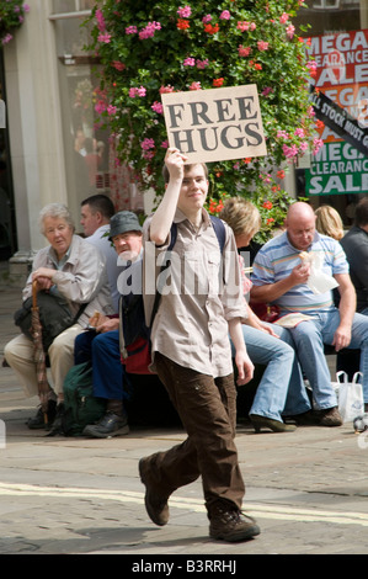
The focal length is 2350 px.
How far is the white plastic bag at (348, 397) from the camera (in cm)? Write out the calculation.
Endpoints: (343, 371), (347, 423)
True size ≈ 34.3 cm
Size in pixels = √((347 - 343)² + (423 - 371)²) = 52 px
Depth = focal length × true size / size in pixels = 2350 × 34.3 / 52 = 1550.1 cm
